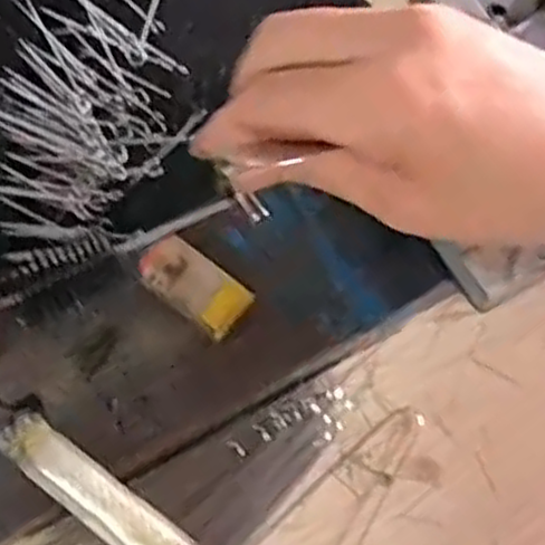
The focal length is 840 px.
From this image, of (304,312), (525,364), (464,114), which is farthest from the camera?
(525,364)

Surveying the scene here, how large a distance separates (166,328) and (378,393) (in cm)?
12.3

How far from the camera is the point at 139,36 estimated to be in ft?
1.630

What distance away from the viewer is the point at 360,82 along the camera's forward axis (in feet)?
0.777

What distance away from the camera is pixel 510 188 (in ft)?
0.790

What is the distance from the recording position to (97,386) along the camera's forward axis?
395 millimetres

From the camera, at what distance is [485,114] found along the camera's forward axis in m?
0.238

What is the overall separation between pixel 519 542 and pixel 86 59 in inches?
13.71

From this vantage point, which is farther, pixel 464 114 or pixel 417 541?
pixel 417 541

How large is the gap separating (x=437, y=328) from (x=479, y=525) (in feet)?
0.351

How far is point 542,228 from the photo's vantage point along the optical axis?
245mm

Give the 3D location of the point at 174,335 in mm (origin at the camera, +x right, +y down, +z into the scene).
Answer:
(-47, 31, 402)

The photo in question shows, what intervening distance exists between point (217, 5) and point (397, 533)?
0.332m

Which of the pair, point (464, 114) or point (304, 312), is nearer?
point (464, 114)

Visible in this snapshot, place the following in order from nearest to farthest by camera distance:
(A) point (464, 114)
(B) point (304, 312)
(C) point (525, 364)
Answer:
1. (A) point (464, 114)
2. (B) point (304, 312)
3. (C) point (525, 364)

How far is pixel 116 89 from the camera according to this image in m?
0.483

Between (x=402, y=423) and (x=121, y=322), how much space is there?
0.516ft

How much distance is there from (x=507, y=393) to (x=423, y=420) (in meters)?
0.049

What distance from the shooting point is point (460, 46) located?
0.243 metres

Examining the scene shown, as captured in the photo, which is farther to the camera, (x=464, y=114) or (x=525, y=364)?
(x=525, y=364)

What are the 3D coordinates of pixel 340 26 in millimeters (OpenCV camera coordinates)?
(20, -74, 259)

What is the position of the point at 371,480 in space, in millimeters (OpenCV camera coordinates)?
(51, 108, 433)

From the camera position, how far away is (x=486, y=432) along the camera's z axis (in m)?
0.445
